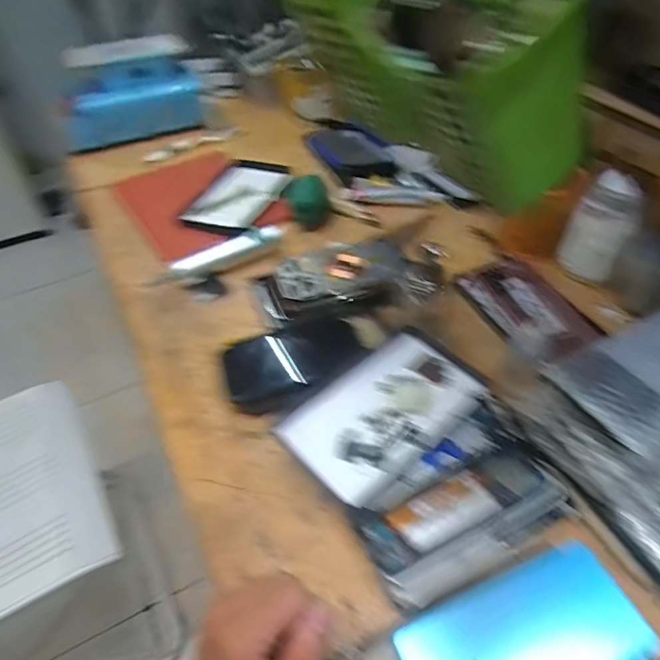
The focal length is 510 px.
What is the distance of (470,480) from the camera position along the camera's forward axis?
1.367 ft

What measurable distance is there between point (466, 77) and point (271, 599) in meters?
0.31

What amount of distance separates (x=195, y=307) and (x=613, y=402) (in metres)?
0.45

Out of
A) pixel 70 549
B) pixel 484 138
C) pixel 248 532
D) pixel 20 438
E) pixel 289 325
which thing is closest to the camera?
pixel 484 138

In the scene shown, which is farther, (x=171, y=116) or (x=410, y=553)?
(x=171, y=116)

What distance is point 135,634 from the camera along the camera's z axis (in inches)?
38.21

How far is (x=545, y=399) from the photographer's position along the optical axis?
41.5 cm

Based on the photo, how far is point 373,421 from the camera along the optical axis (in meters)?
0.45

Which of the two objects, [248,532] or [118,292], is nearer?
[248,532]

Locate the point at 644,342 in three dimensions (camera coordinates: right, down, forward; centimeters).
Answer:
(24.9, 1.0, 40.2)

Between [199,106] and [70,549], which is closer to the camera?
[70,549]

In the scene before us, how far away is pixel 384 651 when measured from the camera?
34.7 cm

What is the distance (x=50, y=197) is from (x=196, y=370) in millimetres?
1478

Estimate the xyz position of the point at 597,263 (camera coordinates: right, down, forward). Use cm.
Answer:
(30.6, -7.7, 58.0)

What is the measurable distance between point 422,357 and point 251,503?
0.682 feet

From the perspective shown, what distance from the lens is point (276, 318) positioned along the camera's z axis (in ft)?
1.86

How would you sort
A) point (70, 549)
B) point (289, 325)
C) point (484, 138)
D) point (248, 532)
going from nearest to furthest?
point (484, 138) < point (248, 532) < point (289, 325) < point (70, 549)

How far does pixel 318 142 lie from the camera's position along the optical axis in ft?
2.68

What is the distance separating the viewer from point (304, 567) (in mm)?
401

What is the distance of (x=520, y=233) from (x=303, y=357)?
0.35 meters

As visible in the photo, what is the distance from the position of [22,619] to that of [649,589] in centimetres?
101.5

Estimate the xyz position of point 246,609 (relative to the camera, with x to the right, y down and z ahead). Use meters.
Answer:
(-0.053, 0.178, 0.322)

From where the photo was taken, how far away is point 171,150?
2.708ft
